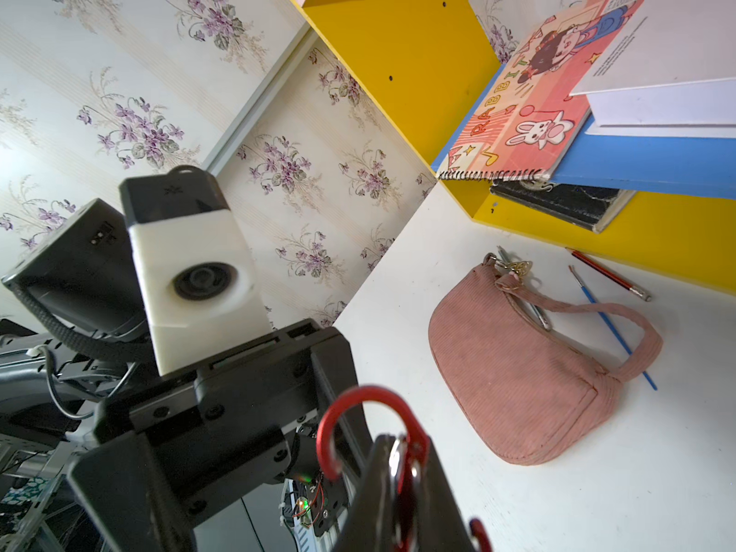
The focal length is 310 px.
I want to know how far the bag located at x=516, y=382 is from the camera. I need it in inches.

14.2

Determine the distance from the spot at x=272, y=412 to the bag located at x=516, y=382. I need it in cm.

30.4

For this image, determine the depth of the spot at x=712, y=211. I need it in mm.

284

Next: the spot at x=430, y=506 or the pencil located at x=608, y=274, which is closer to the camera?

spot at x=430, y=506

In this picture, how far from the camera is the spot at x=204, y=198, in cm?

11.4

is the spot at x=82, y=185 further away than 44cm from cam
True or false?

true

